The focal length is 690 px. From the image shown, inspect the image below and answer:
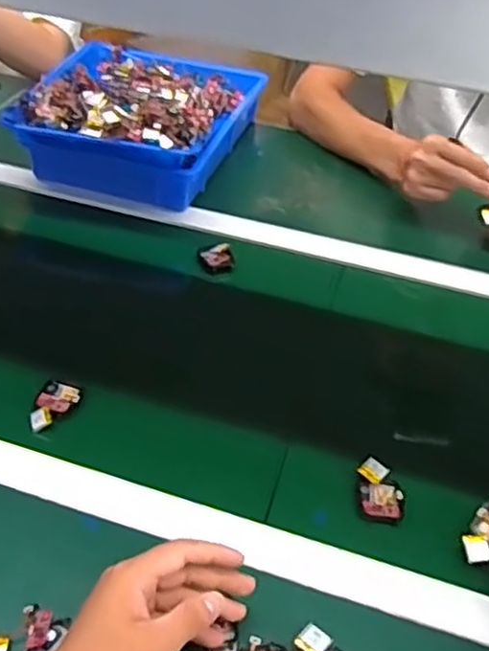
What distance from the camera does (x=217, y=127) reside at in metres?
0.914

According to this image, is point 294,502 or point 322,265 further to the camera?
point 322,265

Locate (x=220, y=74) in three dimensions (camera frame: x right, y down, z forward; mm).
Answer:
(-40, -369, 1067)

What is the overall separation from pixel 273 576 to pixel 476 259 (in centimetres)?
55.7

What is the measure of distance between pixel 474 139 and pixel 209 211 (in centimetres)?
46.4

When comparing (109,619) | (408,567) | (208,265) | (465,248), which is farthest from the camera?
(465,248)

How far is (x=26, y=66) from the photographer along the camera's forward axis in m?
1.080

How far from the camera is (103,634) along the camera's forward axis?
0.390 meters

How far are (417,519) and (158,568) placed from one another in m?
0.243

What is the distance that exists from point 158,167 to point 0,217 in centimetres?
57.1

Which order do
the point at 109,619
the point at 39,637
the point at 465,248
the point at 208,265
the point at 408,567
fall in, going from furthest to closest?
the point at 465,248 → the point at 208,265 → the point at 408,567 → the point at 39,637 → the point at 109,619

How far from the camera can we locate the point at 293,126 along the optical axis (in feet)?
3.472

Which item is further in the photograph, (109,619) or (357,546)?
(357,546)

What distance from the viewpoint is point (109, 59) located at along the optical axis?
3.328 feet

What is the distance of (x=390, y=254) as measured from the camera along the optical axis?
859 mm

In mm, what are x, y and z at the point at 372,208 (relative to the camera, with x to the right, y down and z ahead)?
(168, -154, 963)

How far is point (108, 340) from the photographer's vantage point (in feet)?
3.912

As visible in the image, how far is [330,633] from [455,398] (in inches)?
28.79

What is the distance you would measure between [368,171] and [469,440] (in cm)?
44.8

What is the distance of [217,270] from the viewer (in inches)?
31.57

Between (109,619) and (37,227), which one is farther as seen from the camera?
(37,227)

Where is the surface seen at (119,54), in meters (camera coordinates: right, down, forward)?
(-0.183, -0.388, 1.027)

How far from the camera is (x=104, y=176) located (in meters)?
0.871
